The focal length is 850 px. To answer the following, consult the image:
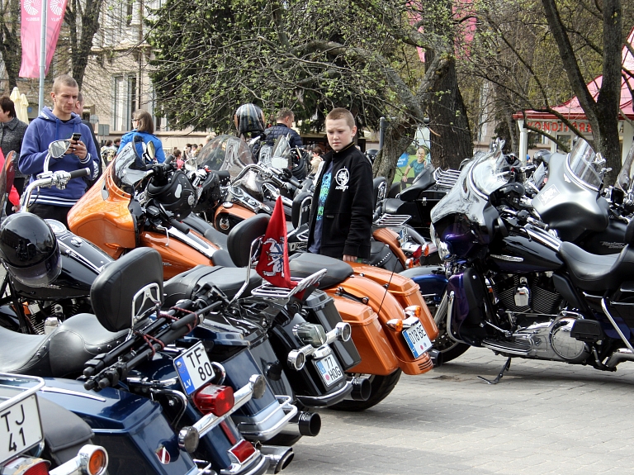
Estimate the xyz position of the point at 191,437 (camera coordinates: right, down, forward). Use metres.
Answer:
(-0.43, 0.69, 2.92)

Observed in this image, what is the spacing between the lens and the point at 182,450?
114 inches

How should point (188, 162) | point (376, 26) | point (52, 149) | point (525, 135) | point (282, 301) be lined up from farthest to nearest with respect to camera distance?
1. point (525, 135)
2. point (376, 26)
3. point (188, 162)
4. point (52, 149)
5. point (282, 301)

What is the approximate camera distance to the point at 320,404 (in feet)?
13.4

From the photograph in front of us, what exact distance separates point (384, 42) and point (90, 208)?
8755 millimetres

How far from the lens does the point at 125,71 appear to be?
19375 mm

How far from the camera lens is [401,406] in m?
5.80

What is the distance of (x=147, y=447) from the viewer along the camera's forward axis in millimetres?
2779

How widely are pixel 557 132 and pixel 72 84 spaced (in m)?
21.3

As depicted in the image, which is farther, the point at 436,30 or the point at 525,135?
the point at 525,135

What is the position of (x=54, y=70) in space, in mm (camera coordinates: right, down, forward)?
(-9342, -5944, 30188)

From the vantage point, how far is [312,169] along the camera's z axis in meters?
12.6

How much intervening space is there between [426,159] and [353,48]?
2.20 meters

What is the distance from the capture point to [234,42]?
13820 millimetres

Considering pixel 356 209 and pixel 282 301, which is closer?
pixel 282 301

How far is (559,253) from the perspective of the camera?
6.38 metres

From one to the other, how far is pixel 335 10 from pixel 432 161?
3.66m

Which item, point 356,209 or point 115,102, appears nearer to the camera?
point 356,209

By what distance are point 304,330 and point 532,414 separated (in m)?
2.23

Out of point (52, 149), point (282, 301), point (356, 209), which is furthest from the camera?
point (356, 209)

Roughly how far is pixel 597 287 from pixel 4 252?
4150 mm

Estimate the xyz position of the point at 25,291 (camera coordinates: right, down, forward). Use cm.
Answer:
(-167, 31, 486)

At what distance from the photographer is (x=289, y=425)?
13.6 ft
